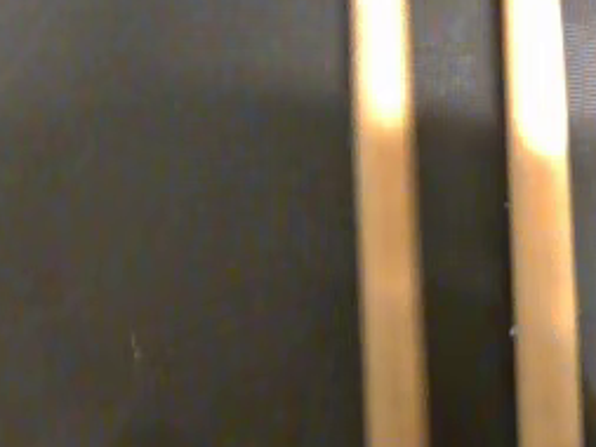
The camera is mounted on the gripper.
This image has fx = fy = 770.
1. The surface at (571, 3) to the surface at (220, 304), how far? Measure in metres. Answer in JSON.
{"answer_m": 0.062}
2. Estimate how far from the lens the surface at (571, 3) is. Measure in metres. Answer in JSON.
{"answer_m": 0.101}
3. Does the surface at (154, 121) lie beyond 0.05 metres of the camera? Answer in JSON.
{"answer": true}
